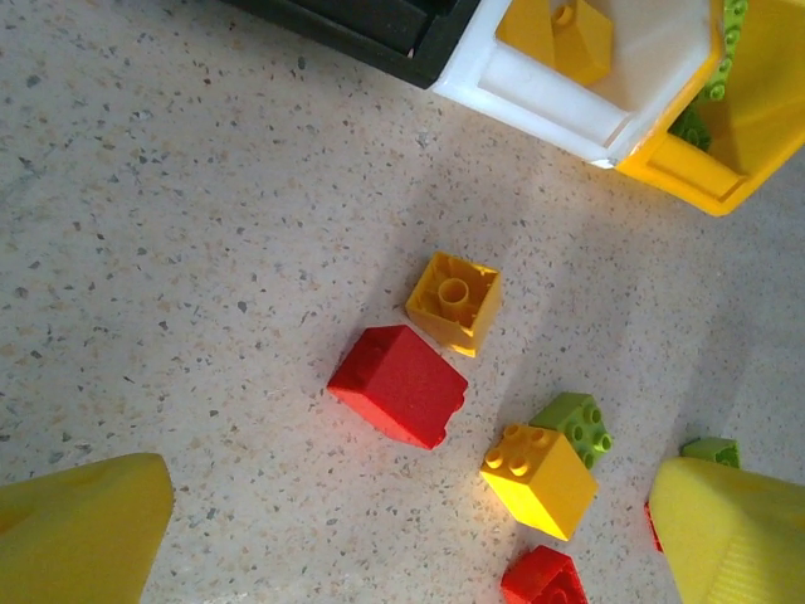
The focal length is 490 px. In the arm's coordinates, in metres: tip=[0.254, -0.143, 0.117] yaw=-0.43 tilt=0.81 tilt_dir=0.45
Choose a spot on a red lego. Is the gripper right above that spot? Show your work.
Red lego: at (393, 378)
Where the gripper would land: (250, 422)
Gap right in the image ≈ 0.042 m
Gap up in the image ≈ 0.016 m
Image right, in the arm's axes = (cos(yaw), sin(yaw)) = (cos(-0.43), sin(-0.43)) = (0.909, -0.417)
Image up, in the arm's axes = (-sin(yaw), cos(yaw)) = (0.417, 0.909)
Move = gap right * image right + gap up * image up = 0.042 * (0.909, -0.417) + 0.016 * (0.417, 0.909) = (0.045, -0.003) m
Goal = tip + move = (0.254, -0.143) + (0.045, -0.003) = (0.299, -0.146) m
Distance to move = sqrt(0.045^2 + (-0.003)^2) = 0.045 m
Lined up (within 0.02 m)? 0.045 >= 0.02, so no
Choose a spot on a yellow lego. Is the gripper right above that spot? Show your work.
Yellow lego: at (535, 471)
Where the gripper would land: (250, 422)
Gap right in the image ≈ 0.115 m
Gap up in the image ≈ -0.026 m
Image right, in the arm's axes = (cos(yaw), sin(yaw)) = (cos(-0.43), sin(-0.43)) = (0.909, -0.417)
Image up, in the arm's axes = (-sin(yaw), cos(yaw)) = (0.417, 0.909)
Move = gap right * image right + gap up * image up = 0.115 * (0.909, -0.417) + (-0.026) * (0.417, 0.909) = (0.094, -0.072) m
Goal = tip + move = (0.254, -0.143) + (0.094, -0.072) = (0.348, -0.215) m
Distance to move = sqrt(0.094^2 + (-0.072)^2) = 0.118 m
Lined up (within 0.02 m)? 0.118 >= 0.02, so no
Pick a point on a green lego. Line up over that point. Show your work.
Green lego: at (574, 414)
Where the gripper would land: (250, 422)
Gap right in the image ≈ 0.157 m
Gap up in the image ≈ -0.005 m
Image right, in the arm's axes = (cos(yaw), sin(yaw)) = (cos(-0.43), sin(-0.43)) = (0.909, -0.417)
Image up, in the arm's axes = (-sin(yaw), cos(yaw)) = (0.417, 0.909)
Move = gap right * image right + gap up * image up = 0.157 * (0.909, -0.417) + (-0.005) * (0.417, 0.909) = (0.141, -0.070) m
Goal = tip + move = (0.254, -0.143) + (0.141, -0.070) = (0.395, -0.213) m
Distance to move = sqrt(0.141^2 + (-0.070)^2) = 0.157 m
Already lined up (within 0.02 m)? 0.157 >= 0.02, so no
